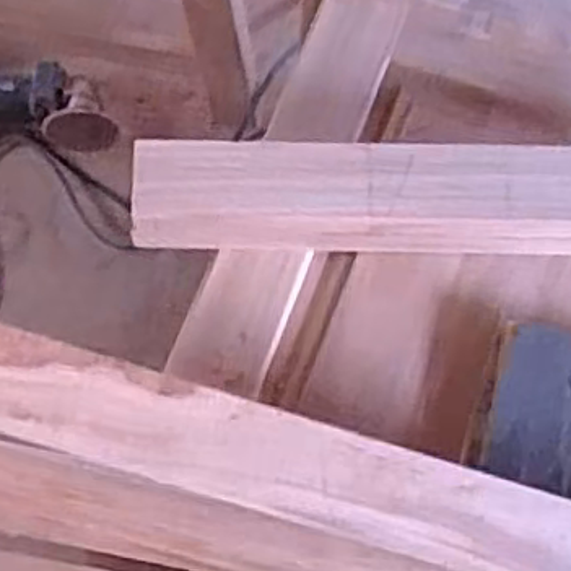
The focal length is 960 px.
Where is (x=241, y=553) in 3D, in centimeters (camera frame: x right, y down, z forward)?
(-2.4, 14.5, 52.1)

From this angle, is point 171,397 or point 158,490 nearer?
point 171,397

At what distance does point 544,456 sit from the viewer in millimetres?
561

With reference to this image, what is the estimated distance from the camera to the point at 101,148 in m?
1.255

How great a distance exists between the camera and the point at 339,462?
47.2cm

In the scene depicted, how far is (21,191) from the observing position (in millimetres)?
1274

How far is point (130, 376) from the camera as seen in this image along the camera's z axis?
18.39 inches

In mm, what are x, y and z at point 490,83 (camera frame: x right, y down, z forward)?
(138, -136, 652)

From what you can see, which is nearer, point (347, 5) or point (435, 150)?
point (435, 150)

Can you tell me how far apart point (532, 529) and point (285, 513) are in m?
0.123

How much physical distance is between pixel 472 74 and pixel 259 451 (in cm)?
32.2

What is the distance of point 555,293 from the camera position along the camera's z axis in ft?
1.964

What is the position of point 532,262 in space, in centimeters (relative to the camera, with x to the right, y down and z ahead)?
(15.5, -1.4, 60.8)

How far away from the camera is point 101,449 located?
45.7 cm

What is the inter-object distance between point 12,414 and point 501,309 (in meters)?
0.301

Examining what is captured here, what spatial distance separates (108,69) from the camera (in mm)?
1224

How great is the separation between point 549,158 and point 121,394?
0.287 meters

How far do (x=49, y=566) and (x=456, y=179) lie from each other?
12.34 inches

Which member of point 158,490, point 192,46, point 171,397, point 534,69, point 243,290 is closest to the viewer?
point 171,397

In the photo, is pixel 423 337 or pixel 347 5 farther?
pixel 347 5

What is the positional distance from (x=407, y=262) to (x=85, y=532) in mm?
252

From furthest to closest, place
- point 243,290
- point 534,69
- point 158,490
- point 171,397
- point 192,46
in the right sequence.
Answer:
point 192,46 → point 534,69 → point 243,290 → point 158,490 → point 171,397

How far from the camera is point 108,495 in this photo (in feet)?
1.738
